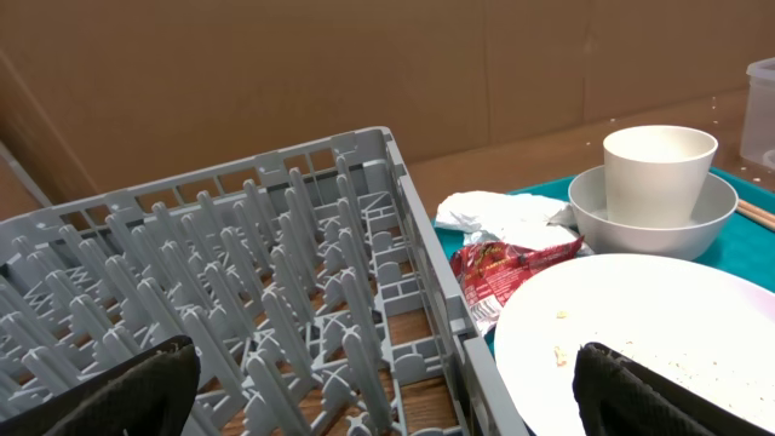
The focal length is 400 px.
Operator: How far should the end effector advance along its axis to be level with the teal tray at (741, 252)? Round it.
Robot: 0.20m
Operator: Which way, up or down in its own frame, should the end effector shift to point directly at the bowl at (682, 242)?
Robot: down
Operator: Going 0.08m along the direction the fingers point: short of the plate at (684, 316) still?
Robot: yes
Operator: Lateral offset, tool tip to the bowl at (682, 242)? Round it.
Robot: 0.22m right
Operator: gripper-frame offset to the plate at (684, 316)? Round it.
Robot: 0.20m right, then 0.11m down, then 0.14m forward
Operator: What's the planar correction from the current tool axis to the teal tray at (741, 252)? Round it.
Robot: 0.28m right, then 0.09m down
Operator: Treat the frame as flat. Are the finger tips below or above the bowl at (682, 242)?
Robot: below
